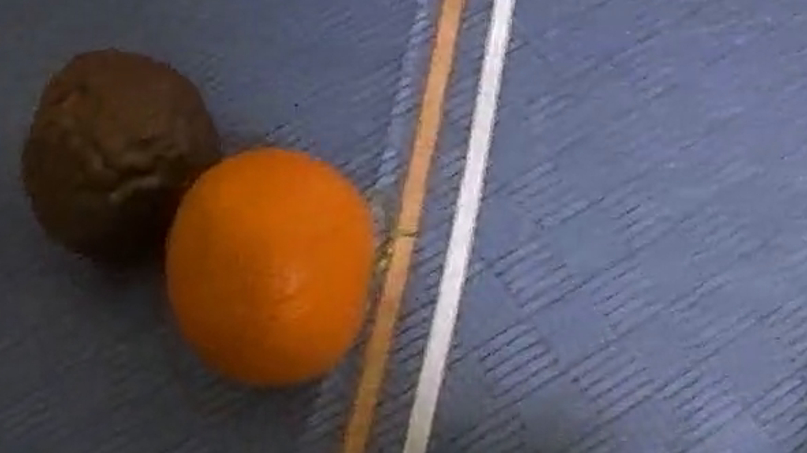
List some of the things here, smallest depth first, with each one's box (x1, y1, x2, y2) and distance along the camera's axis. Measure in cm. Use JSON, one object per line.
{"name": "orange fruit", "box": [165, 149, 377, 386], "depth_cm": 11.5}
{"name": "dark brown round fruit", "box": [22, 50, 221, 265], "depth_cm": 12.8}

